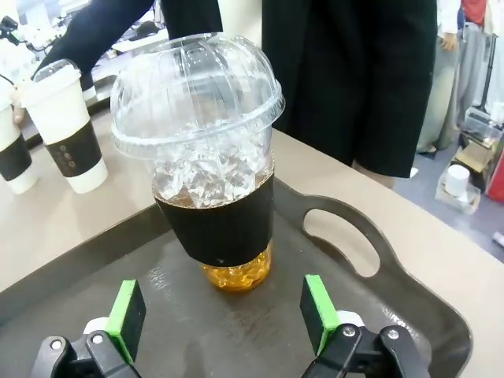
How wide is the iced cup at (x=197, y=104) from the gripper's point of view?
7.8 cm

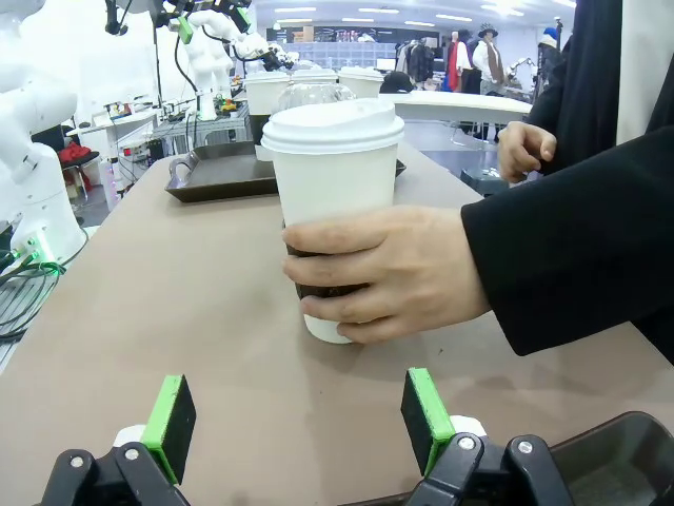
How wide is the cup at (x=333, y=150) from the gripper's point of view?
7.5 cm

